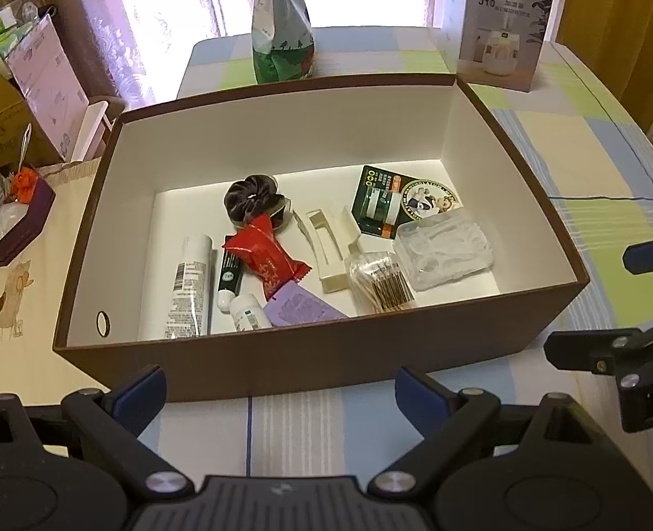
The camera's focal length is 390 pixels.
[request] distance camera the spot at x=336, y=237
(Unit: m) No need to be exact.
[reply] 0.35
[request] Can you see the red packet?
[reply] Yes.
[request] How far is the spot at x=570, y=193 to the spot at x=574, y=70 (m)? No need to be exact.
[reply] 0.40
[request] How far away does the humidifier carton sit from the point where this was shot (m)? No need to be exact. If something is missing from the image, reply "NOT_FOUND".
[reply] 0.45
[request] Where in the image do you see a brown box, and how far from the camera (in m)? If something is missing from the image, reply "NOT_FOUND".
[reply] x=342, y=366, 0.26 metres
